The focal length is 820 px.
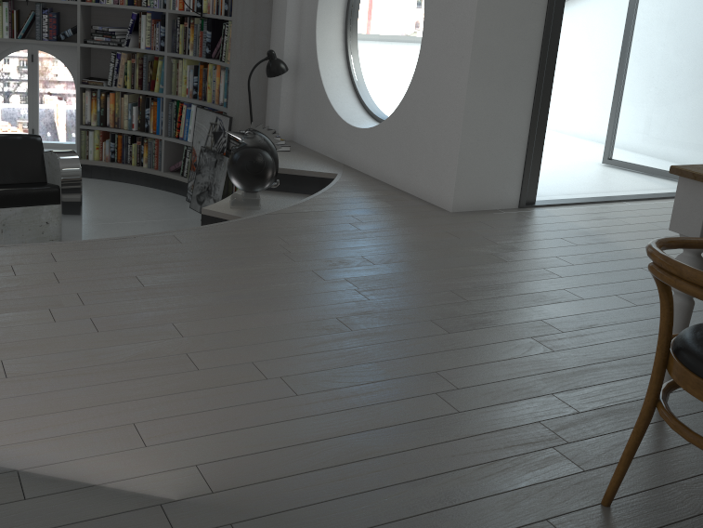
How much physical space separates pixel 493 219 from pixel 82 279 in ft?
8.24

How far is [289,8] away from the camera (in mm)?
6440

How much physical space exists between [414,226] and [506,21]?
1.32 m

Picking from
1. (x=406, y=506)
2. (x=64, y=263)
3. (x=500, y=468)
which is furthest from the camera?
(x=64, y=263)

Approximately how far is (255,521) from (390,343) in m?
1.17

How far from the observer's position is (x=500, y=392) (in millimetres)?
2791

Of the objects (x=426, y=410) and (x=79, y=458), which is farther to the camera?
(x=426, y=410)

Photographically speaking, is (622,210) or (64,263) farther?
(622,210)

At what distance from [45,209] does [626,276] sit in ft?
12.7

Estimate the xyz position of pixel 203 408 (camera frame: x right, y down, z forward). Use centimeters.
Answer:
(-45, 43, 250)

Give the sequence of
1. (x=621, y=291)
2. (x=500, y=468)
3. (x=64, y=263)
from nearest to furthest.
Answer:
(x=500, y=468) < (x=64, y=263) < (x=621, y=291)

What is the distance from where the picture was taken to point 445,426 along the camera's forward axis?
8.34 feet

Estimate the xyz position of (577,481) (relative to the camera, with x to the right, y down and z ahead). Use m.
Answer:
(0.61, 0.59, 2.33)

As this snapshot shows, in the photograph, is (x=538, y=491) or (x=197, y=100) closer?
(x=538, y=491)

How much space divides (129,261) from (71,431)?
1452mm

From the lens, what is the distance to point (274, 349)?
294 cm

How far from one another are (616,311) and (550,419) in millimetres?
1143

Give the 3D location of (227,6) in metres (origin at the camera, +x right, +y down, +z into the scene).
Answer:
(-1.03, -2.13, 6.65)

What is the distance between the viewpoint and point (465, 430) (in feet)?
8.30

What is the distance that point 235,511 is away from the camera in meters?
2.04

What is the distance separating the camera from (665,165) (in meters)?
26.0

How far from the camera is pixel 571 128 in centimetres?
839

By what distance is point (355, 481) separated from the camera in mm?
2217
